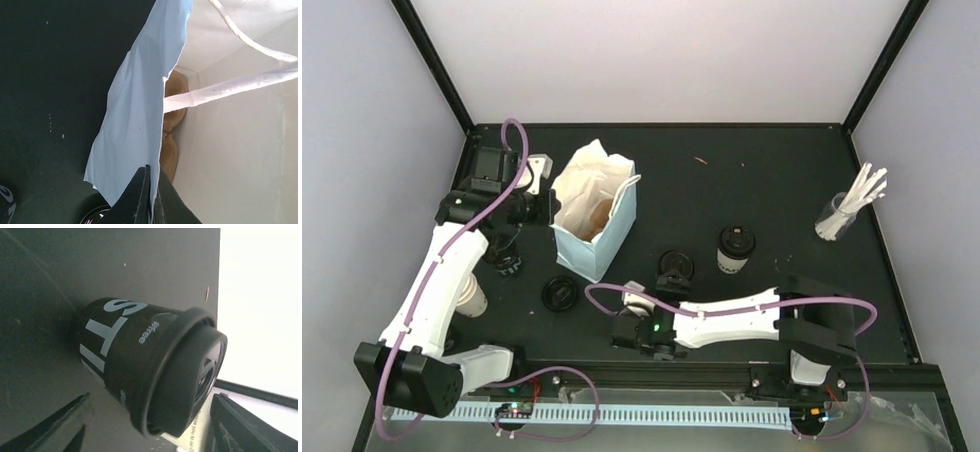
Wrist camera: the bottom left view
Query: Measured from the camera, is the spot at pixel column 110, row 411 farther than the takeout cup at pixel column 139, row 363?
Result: yes
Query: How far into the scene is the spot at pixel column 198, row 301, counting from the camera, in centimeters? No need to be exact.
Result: About 43 cm from the camera.
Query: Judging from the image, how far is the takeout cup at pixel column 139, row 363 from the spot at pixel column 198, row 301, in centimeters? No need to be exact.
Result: roughly 38 cm
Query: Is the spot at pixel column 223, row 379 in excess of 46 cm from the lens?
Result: yes
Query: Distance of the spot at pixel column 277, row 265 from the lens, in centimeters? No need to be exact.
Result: About 49 cm.
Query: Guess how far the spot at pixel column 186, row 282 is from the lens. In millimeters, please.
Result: The spot at pixel column 186, row 282 sits about 349 mm away.
